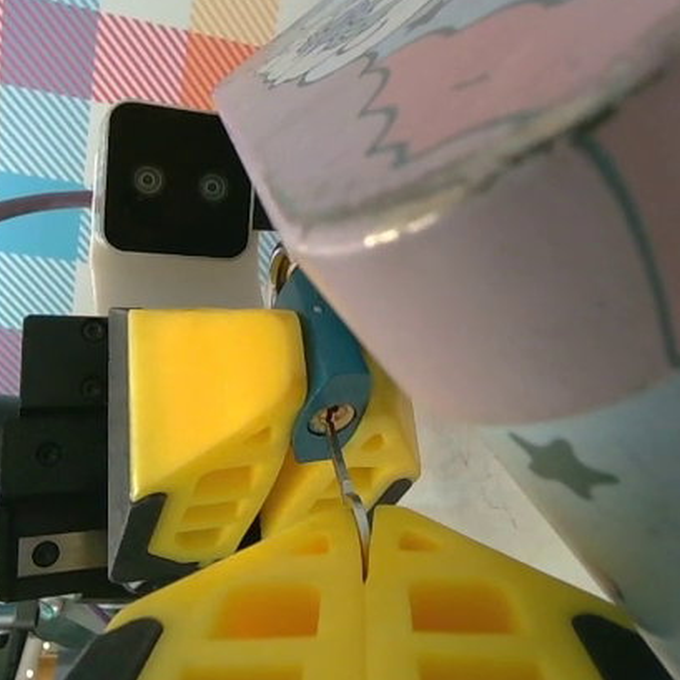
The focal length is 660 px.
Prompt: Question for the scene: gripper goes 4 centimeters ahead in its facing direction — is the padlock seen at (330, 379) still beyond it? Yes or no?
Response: No

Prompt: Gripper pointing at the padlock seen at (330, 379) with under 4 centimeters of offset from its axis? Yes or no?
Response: Yes

